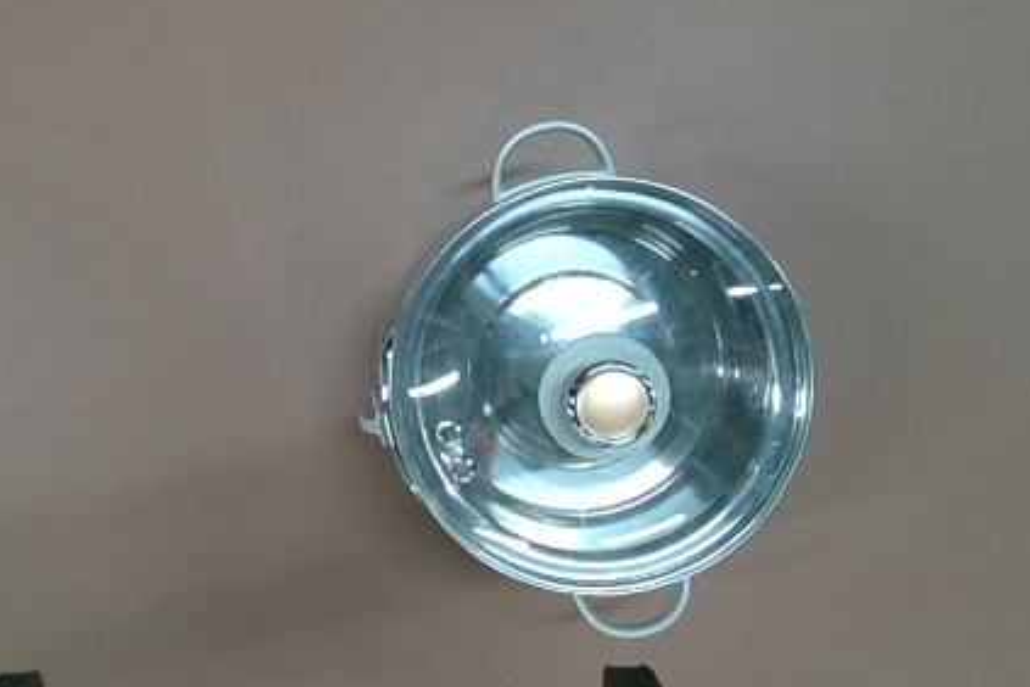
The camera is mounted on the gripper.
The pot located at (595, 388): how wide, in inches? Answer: 9.6 inches.
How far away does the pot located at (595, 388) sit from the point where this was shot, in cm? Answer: 49.1 centimeters.
